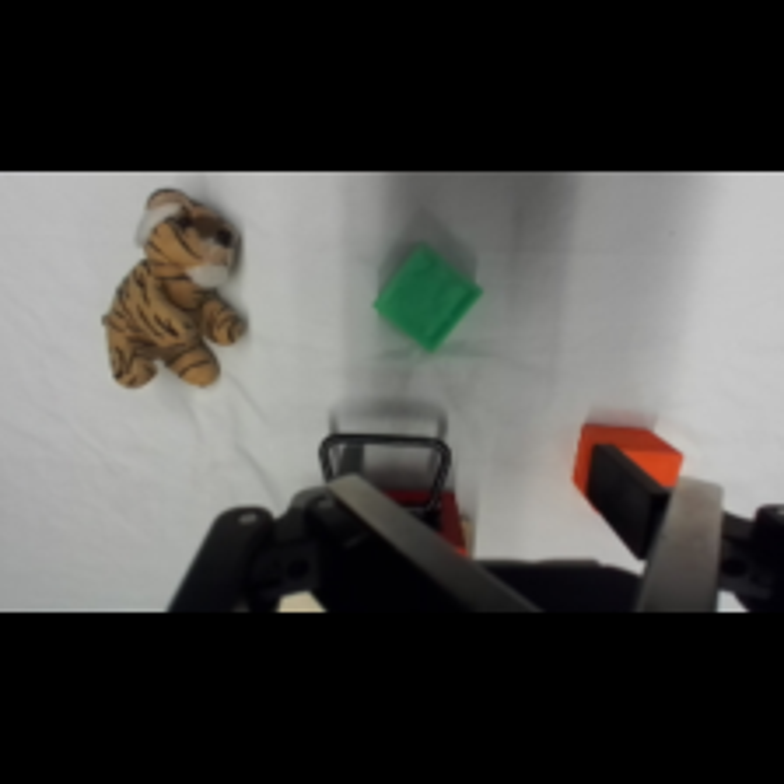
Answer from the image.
how wide is the green block, more than 1 inch? Write 1 for yes and 0 for no. -> 1
What's the camera depth reading for the red plate (inches)? Round it. -> 13
Where along the depth axis is the green block, counting from the camera (inches)? Round it. -> 12
From the camera's point of view, is the tiger toy or the handle farther away? -> handle
